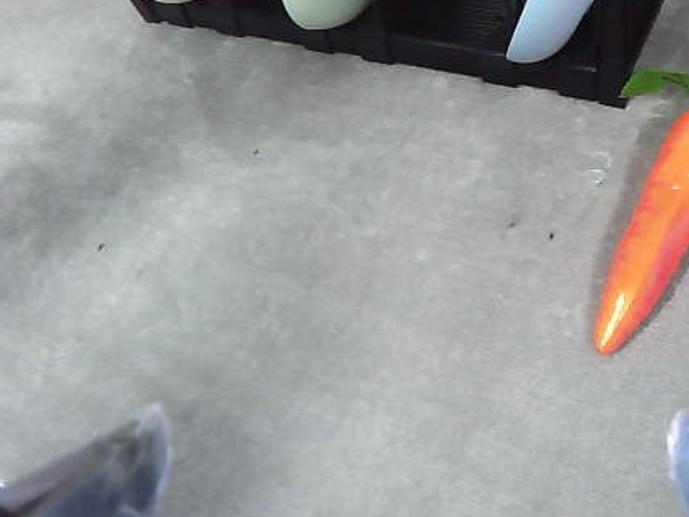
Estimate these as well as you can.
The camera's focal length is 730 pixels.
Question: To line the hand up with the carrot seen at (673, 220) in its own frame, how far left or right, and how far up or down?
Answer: right: 12.4 centimetres, then down: 2.7 centimetres

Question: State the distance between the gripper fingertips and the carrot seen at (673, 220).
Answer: 26.9 centimetres

